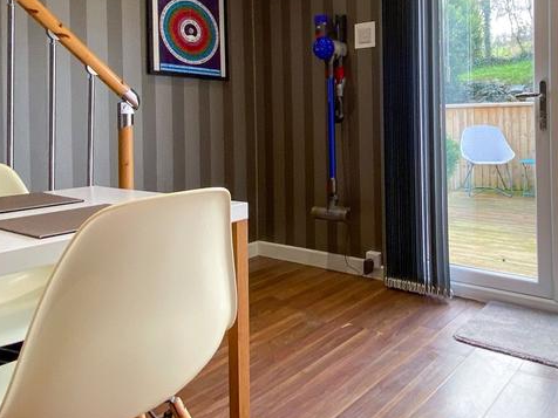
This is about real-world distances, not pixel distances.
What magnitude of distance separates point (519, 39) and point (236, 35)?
6.49ft

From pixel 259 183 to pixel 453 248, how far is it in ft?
4.99

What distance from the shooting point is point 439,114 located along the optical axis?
2374mm

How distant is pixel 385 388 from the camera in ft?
5.86

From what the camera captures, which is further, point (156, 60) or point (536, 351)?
point (156, 60)

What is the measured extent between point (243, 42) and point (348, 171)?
1256 millimetres

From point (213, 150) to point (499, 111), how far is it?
193 cm

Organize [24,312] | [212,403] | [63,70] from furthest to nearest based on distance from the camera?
1. [63,70]
2. [212,403]
3. [24,312]

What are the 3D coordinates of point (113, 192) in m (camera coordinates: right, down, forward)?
(-0.50, -0.07, 1.64)

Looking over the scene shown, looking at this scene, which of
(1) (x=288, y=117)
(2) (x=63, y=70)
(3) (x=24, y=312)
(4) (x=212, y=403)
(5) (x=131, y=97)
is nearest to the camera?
(3) (x=24, y=312)

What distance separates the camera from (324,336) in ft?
7.32

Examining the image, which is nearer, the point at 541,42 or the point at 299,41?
the point at 541,42

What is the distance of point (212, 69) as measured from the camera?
3184mm

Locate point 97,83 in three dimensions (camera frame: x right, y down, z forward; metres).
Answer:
(-0.97, -0.72, 2.78)

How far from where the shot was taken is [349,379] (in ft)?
6.14

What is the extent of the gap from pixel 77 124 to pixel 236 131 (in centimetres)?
102

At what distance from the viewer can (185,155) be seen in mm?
3222

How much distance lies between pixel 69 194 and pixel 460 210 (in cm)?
188

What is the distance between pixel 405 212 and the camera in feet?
8.43

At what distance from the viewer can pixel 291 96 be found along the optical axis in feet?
10.4

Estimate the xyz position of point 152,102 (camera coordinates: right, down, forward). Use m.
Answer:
(-0.74, -0.68, 3.03)

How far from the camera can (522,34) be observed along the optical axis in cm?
204

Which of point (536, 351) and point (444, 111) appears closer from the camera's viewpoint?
point (536, 351)
